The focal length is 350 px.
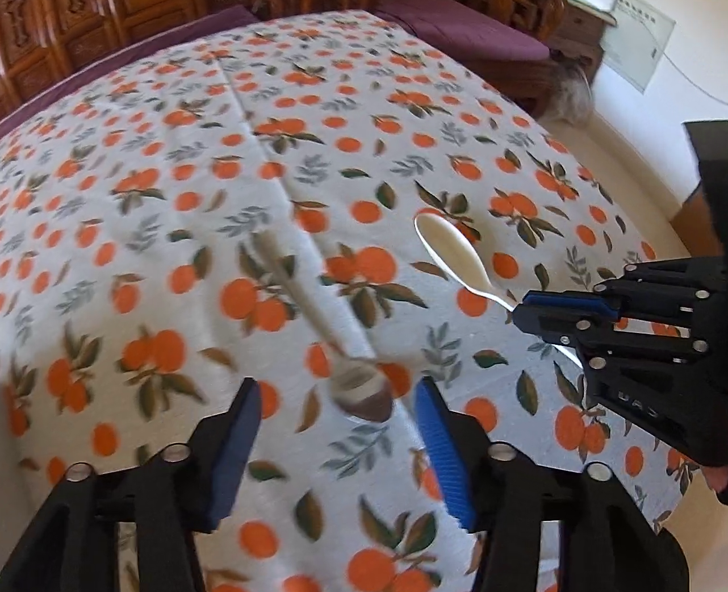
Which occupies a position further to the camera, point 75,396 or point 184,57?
point 184,57

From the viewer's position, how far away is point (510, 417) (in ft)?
0.590

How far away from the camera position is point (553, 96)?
1.218 meters

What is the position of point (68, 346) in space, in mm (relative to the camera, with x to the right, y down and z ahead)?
(-200, 34, 173)

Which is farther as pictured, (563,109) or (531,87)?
(563,109)

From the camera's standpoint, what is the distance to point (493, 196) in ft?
0.857

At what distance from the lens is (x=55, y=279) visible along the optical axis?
0.195 m

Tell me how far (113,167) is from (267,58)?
24.8 centimetres

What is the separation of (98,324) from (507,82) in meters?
1.108

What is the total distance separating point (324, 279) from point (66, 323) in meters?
0.190

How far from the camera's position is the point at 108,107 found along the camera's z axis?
313mm

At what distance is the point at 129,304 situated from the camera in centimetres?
19.3

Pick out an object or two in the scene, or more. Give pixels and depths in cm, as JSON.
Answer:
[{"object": "metal spoon", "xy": [359, 394], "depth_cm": 17.7}, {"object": "cream spoon", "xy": [452, 251], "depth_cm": 22.8}]

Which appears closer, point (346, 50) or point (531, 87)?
point (346, 50)

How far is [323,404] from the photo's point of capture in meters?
0.177

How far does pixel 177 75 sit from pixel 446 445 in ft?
1.635

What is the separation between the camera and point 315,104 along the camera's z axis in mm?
308

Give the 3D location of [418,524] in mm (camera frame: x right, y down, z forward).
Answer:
(30, 116, 149)
